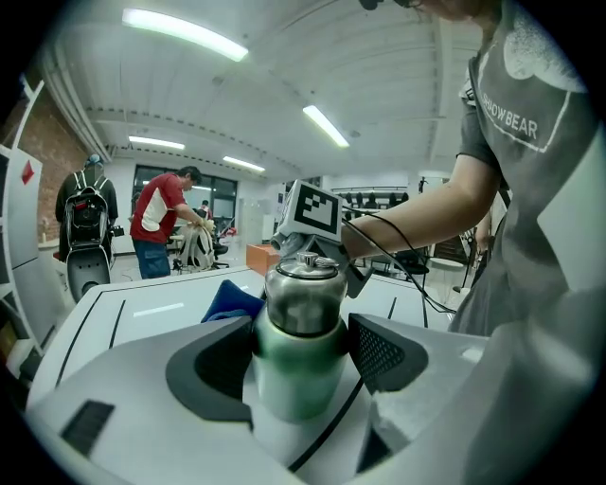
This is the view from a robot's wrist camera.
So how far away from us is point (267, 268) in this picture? 0.42 m
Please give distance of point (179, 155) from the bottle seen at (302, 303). 5.49 m
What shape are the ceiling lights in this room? They are long, narrow rectangular strips.
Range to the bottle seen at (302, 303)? 0.07 m
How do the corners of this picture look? They are dark, as the wide-angle lens leaves black areas around the curved view.
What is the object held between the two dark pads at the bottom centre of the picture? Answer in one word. Bottle
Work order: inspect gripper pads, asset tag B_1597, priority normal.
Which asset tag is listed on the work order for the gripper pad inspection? B_1597
